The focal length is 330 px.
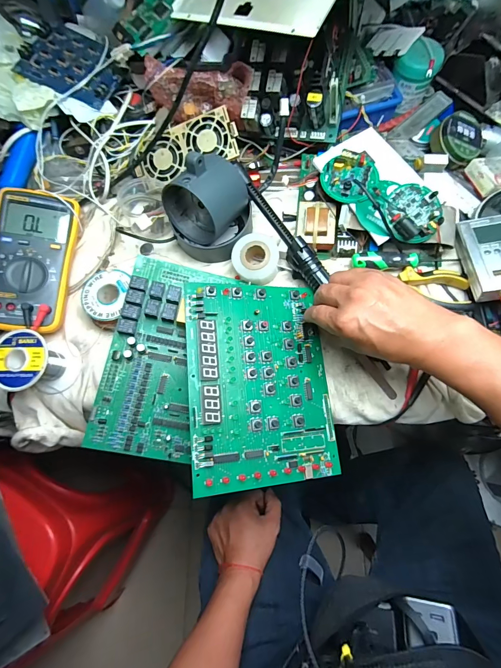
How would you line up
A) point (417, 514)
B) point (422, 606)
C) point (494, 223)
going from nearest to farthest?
point (422, 606)
point (494, 223)
point (417, 514)

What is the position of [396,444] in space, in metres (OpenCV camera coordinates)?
(0.451, 0.340, 1.010)

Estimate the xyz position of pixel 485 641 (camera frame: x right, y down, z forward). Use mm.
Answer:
(295, 386, 411)

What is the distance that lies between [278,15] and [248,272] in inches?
10.25

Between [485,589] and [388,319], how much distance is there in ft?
1.460

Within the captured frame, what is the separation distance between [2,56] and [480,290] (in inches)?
26.34

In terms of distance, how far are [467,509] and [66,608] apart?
0.930 metres

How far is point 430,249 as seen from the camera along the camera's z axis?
1.372 feet

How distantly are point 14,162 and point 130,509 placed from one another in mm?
751

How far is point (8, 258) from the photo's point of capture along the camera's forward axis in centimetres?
39.0

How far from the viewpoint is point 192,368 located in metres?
0.338

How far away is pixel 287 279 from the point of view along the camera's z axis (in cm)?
43.4

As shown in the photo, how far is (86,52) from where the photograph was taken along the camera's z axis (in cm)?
45.4

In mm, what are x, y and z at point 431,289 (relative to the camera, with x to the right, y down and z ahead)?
(231, -57, 418)

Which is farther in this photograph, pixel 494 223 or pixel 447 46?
pixel 447 46

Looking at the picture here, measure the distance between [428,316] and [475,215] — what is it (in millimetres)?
241

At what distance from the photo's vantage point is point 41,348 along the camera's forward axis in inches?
13.65

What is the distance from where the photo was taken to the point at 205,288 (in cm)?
36.4

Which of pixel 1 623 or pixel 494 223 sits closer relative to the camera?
pixel 494 223

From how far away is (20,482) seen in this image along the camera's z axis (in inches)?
22.92

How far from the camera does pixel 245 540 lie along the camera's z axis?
1.494ft

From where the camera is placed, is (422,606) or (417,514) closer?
(422,606)

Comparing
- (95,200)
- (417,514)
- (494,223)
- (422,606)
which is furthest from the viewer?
(417,514)
